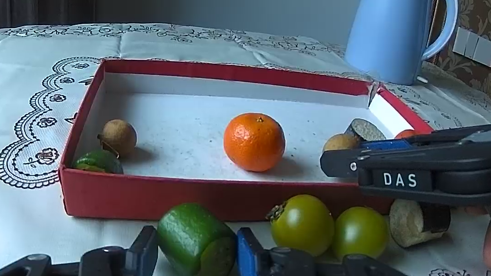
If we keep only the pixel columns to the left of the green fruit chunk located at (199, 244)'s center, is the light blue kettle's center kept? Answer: No.
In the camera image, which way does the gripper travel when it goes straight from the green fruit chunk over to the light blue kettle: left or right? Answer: Right.
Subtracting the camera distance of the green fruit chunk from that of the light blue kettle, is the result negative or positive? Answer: Positive.
